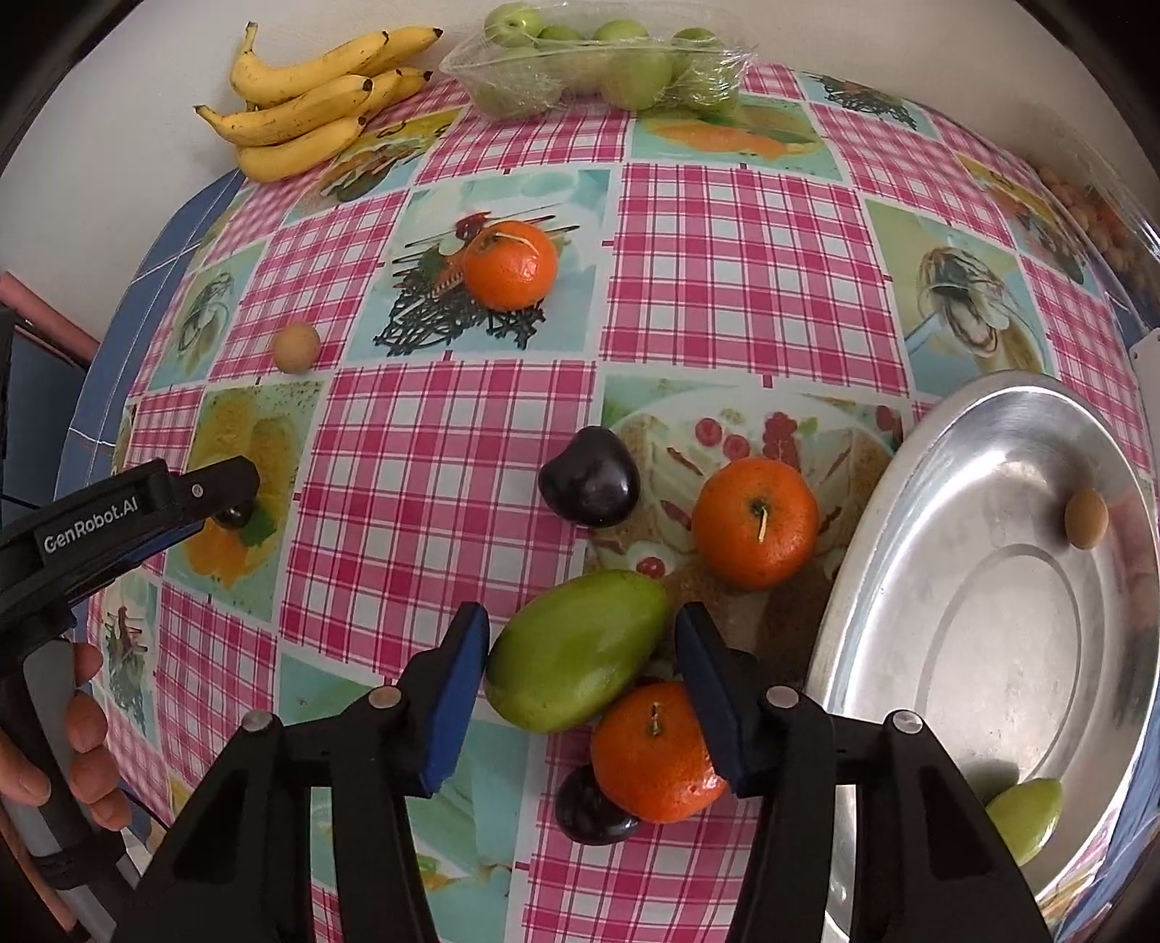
Depth-wise, the silver tray or the orange at pixel [650, 754]: which comes first?
Answer:
The orange.
Grasp planning: width of the green fruit at pixel [581, 640]? [centimeters]
Answer:
It's about 3.3 centimeters across.
Distance of the silver tray at pixel [928, 607] relative to the green fruit at pixel [581, 640]? [centimeters]
Answer:
12.1 centimeters or so.
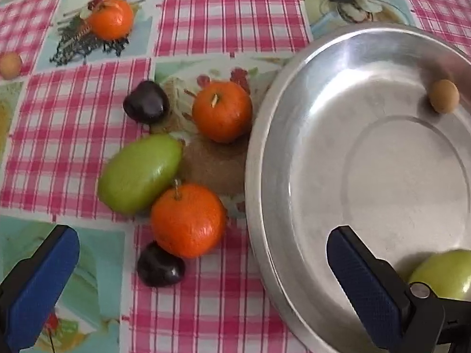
Distance of the steel bowl at pixel [349, 144] relative to the green mango at pixel [142, 170]? [centimeters]
Answer:
13.1 centimeters or so.
